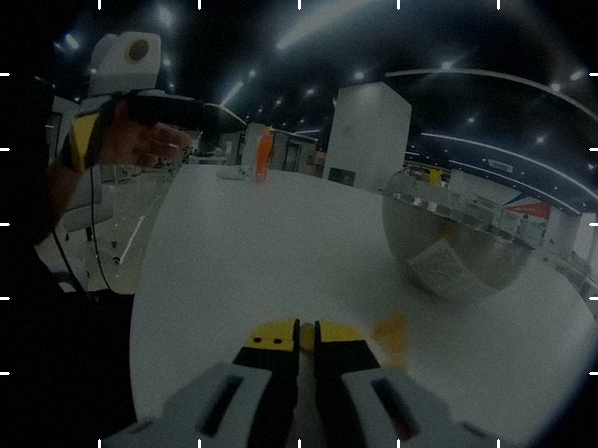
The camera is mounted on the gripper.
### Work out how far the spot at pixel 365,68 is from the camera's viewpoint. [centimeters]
~249.4 centimetres

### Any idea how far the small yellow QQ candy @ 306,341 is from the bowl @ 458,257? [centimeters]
~12.1 centimetres

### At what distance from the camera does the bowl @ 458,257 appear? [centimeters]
~11.3 centimetres

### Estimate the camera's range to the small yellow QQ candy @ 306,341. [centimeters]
~10.5 centimetres

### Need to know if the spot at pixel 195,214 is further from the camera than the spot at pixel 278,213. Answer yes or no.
no

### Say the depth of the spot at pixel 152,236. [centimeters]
~19.8 centimetres

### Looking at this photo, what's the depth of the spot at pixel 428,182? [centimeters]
~218.6 centimetres

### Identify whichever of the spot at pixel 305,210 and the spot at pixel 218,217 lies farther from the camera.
the spot at pixel 305,210

